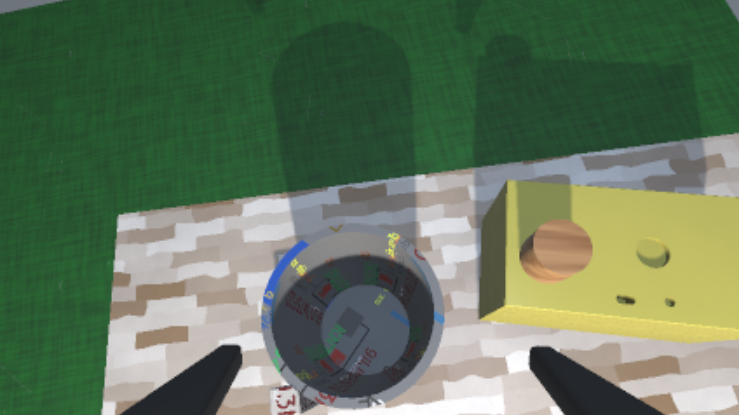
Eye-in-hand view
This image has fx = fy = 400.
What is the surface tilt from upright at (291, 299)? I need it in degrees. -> 3
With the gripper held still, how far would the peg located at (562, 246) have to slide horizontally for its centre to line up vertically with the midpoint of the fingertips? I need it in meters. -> 0.101
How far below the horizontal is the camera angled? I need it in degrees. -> 68
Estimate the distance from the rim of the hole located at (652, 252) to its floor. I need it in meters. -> 0.003
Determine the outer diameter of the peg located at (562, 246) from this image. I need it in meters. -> 0.028
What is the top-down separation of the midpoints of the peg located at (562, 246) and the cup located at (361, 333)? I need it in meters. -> 0.107
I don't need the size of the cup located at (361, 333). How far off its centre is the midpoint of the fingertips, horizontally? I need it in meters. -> 0.027
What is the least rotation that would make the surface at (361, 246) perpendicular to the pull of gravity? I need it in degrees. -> 88
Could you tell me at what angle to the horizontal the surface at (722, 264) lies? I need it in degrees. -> 0
